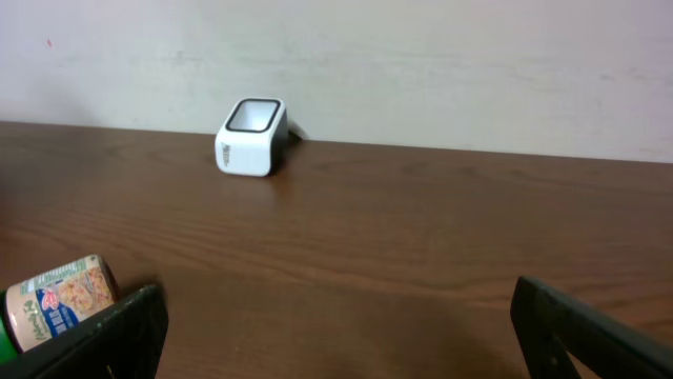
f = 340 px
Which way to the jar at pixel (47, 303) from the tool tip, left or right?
left

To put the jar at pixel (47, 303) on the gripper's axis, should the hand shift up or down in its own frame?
down

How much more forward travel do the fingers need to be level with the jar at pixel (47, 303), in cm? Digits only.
10.9

